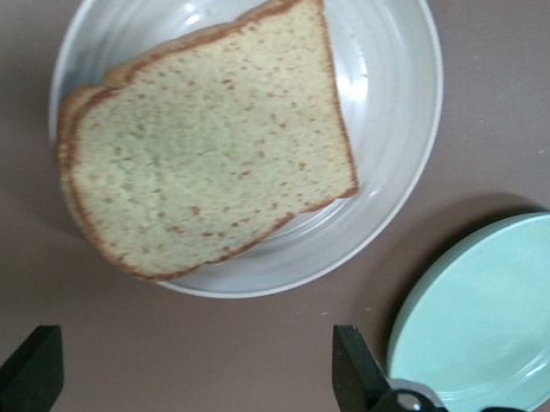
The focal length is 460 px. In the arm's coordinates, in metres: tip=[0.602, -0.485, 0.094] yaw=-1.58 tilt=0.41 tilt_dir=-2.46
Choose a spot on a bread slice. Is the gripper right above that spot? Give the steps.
Bread slice: pixel (209, 139)
Going straight down, the gripper lands at: (169, 236)
Error right in the image ≈ 0.024 m
Error up in the image ≈ 0.045 m
Image right, in the arm's axes = (cos(yaw), sin(yaw)) = (cos(-1.58), sin(-1.58)) = (-0.009, -1.000)
Image up, in the arm's axes = (-sin(yaw), cos(yaw)) = (1.000, -0.009)
Move = error right × image right + error up × image up = 0.024 × (-0.009, -1.000) + 0.045 × (1.000, -0.009) = (0.045, -0.024) m
Target = tip + move = (0.602, -0.485) + (0.045, -0.024) = (0.647, -0.509) m
Length of the move = √(0.045² + (-0.024)²) = 0.051 m
Lined up (within 0.02 m)? 0.051 ≥ 0.02, so no
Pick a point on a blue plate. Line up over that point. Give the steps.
Blue plate: pixel (499, 324)
Going straight down, the gripper lands at: (169, 236)
Error right in the image ≈ 0.264 m
Error up in the image ≈ -0.150 m
Image right, in the arm's axes = (cos(yaw), sin(yaw)) = (cos(-1.58), sin(-1.58)) = (-0.009, -1.000)
Image up, in the arm's axes = (-sin(yaw), cos(yaw)) = (1.000, -0.009)
Move = error right × image right + error up × image up = 0.264 × (-0.009, -1.000) + (-0.150) × (1.000, -0.009) = (-0.152, -0.263) m
Target = tip + move = (0.602, -0.485) + (-0.152, -0.263) = (0.450, -0.748) m
Length of the move = √((-0.152)² + (-0.263)²) = 0.304 m
Lined up before the move (within 0.02 m)? 0.304 ≥ 0.02, so no
